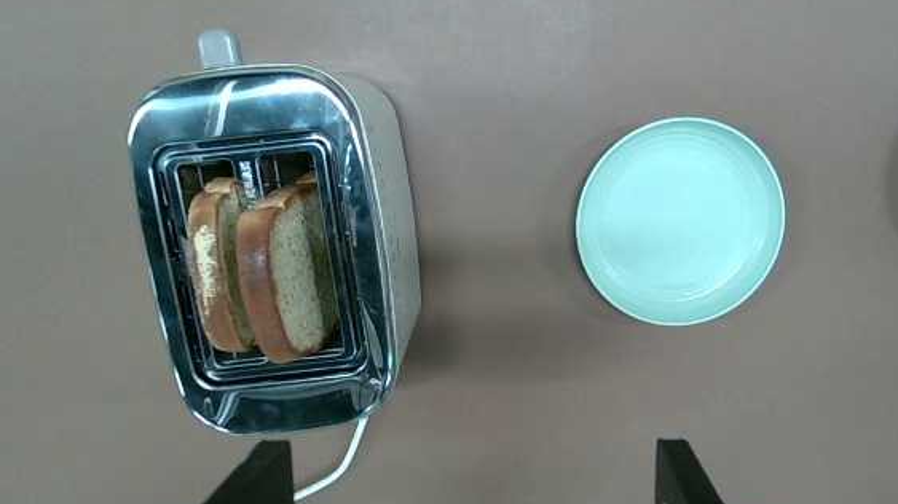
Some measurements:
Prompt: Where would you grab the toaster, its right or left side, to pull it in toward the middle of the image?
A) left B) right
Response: B

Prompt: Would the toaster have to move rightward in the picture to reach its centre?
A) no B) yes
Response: B

